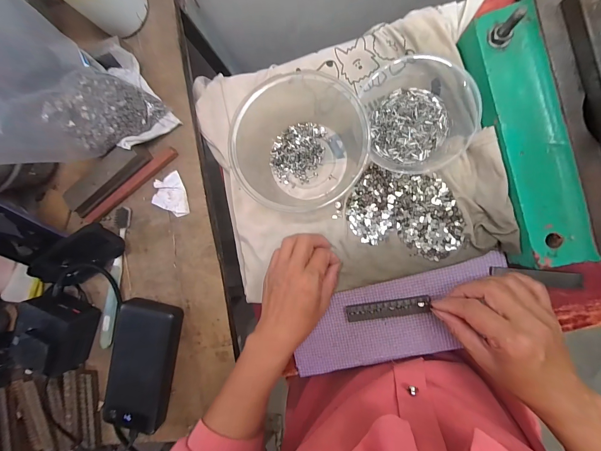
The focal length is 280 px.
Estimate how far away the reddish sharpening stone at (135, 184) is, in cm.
33.9
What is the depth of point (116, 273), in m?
0.345
